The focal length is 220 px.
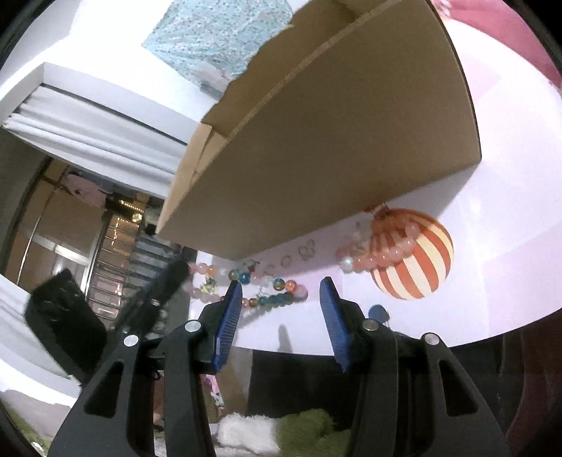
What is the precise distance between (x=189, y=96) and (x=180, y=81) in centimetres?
24.5

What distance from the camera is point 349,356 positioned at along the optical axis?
2.59 inches

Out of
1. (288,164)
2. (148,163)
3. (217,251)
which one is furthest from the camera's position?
(148,163)

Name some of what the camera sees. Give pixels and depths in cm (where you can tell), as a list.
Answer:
- pink bead bracelet (383,253)
- box (333,140): 9.7 cm

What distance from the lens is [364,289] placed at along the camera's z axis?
0.442 ft

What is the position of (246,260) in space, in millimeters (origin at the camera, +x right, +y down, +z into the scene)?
(-40, 34, 263)

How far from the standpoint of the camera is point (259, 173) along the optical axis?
0.408ft

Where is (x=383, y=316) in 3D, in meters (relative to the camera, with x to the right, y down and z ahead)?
(0.065, 0.053, 0.117)

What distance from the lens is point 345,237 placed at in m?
0.162

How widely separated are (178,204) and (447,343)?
205 millimetres

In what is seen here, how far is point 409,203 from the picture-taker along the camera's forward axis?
0.126 metres

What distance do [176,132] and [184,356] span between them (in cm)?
196.9

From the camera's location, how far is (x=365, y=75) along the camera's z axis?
0.062 m

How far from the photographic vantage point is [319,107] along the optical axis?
0.080 meters

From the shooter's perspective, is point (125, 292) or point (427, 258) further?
point (125, 292)

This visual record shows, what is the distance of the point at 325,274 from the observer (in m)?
0.166

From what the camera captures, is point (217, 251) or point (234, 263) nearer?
point (217, 251)

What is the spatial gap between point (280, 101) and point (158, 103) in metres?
1.841
